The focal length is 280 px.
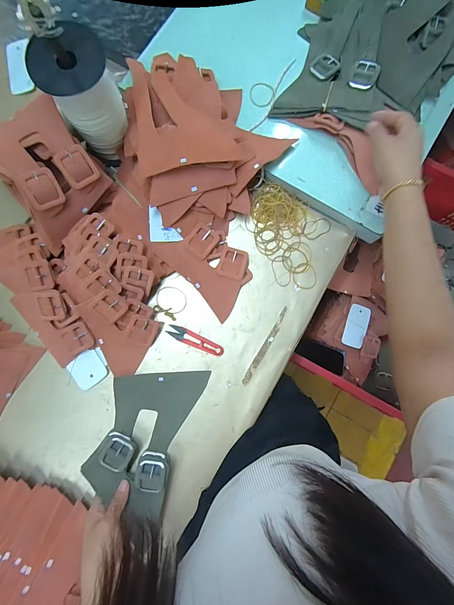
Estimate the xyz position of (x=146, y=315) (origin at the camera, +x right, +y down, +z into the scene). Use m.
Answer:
(-0.133, 0.021, 0.469)

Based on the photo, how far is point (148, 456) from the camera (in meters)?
0.45

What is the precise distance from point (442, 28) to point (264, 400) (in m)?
0.66

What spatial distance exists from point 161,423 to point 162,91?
1.768ft

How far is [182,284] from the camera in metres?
0.50

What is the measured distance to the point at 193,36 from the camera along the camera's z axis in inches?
20.71

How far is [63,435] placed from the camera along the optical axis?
0.47 meters

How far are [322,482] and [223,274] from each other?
332 millimetres

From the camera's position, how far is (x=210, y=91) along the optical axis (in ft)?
1.54

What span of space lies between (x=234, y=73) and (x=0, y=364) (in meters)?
0.65

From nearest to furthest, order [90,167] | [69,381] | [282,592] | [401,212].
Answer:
[282,592] → [401,212] → [90,167] → [69,381]

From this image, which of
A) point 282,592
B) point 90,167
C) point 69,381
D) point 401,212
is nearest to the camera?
point 282,592

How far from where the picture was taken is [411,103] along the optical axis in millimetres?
487

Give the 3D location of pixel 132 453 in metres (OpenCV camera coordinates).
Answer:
(-0.148, 0.236, 0.444)

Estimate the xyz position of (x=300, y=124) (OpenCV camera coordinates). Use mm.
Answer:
(129, -313, 498)

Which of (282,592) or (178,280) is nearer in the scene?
(282,592)

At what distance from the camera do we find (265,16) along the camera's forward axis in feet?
1.78

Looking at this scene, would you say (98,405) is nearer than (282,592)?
No

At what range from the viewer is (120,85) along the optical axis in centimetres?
52.0

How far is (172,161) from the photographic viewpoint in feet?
1.42

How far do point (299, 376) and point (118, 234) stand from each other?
3.169 ft

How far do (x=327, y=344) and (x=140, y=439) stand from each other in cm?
47.7

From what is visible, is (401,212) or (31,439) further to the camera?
(31,439)
